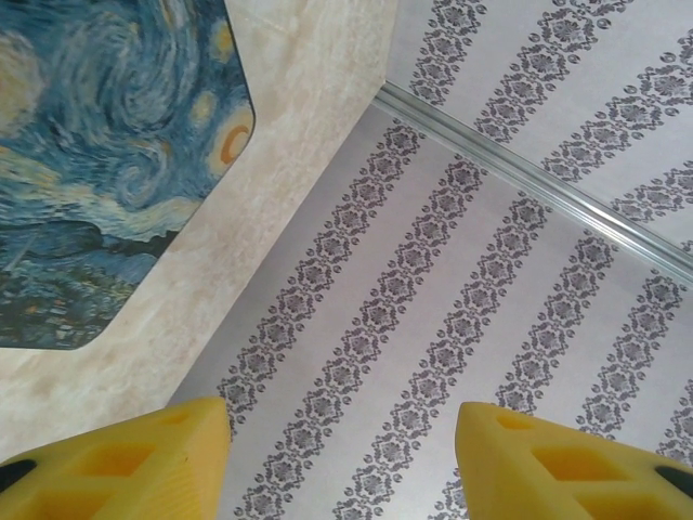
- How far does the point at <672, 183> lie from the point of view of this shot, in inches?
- It's 24.2 in away.
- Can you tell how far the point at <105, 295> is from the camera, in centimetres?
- Estimated at 16.9 cm.
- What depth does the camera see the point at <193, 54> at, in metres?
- Close to 0.135 m.
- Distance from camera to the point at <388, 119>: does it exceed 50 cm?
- yes
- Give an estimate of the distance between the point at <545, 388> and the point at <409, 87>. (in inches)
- ~22.6 in
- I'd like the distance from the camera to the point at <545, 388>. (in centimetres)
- Close to 71.5 cm.
